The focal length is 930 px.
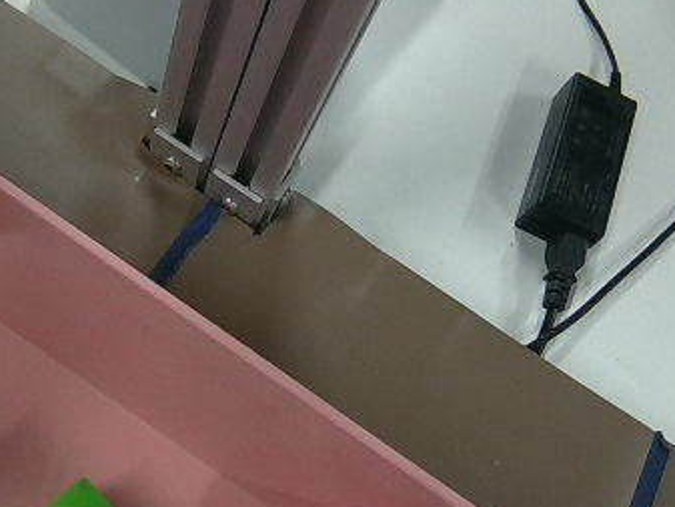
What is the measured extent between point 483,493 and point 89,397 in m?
0.174

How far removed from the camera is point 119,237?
39.7cm

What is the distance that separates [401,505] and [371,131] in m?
0.290

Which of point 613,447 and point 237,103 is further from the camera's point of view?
point 613,447

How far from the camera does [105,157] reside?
16.20 inches

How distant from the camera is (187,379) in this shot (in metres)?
0.317

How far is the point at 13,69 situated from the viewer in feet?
1.370

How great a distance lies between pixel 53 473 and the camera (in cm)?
35.0

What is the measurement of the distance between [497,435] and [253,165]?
6.40 inches

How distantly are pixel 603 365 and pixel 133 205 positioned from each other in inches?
11.13

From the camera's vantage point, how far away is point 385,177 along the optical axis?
538 millimetres

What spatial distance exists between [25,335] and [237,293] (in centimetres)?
9.2

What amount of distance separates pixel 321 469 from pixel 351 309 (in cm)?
11.6

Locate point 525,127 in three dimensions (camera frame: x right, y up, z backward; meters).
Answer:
(0.116, 0.077, -0.583)

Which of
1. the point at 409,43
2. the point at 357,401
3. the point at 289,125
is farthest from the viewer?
the point at 409,43

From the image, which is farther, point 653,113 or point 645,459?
point 653,113

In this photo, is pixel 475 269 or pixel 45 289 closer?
pixel 45 289

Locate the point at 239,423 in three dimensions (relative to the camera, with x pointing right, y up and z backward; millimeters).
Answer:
(-35, -60, -323)

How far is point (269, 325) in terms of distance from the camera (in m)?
0.404

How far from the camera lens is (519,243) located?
1.791ft

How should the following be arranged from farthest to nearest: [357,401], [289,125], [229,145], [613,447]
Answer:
1. [613,447]
2. [357,401]
3. [229,145]
4. [289,125]

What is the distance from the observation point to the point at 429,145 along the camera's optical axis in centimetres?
55.6

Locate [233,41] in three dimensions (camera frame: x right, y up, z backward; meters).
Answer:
(-0.037, 0.075, -0.332)
